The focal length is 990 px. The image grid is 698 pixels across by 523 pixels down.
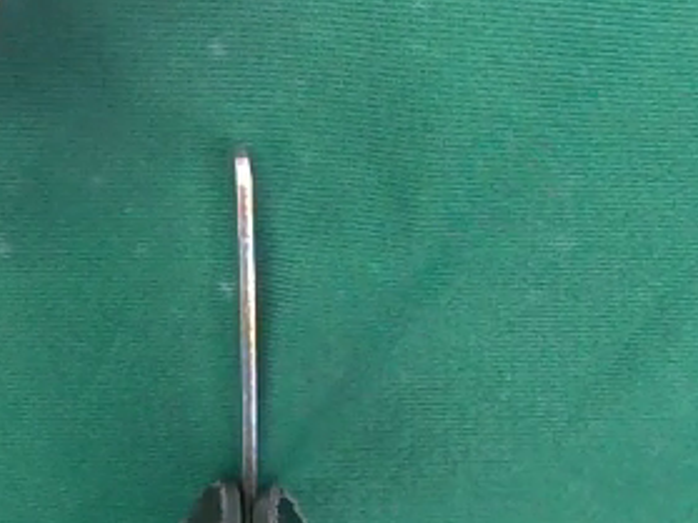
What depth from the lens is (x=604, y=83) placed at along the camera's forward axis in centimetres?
13.5

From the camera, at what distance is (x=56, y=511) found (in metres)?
0.139

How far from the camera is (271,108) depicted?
0.128 meters

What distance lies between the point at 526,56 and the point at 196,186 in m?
0.045

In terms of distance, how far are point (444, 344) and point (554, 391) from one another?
19 mm

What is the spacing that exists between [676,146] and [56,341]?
8.8cm

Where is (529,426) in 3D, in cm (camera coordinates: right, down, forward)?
(2.7, 2.5, 14.8)

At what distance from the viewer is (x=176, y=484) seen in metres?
0.141

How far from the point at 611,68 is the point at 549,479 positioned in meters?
0.060

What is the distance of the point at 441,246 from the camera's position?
0.452 ft

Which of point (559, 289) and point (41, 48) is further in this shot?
point (559, 289)

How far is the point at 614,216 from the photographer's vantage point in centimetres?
14.0

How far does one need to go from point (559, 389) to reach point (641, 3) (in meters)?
0.053

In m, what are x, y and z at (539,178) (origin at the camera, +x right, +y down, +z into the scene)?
(0.025, -0.011, 0.137)

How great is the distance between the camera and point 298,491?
0.475 ft

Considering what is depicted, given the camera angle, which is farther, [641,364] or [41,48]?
[641,364]

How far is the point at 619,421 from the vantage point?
150 mm

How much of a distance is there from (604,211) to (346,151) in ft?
0.121

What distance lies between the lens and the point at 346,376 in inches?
5.54

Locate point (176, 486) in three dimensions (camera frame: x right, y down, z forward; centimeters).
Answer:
(-2.6, 3.3, 14.2)
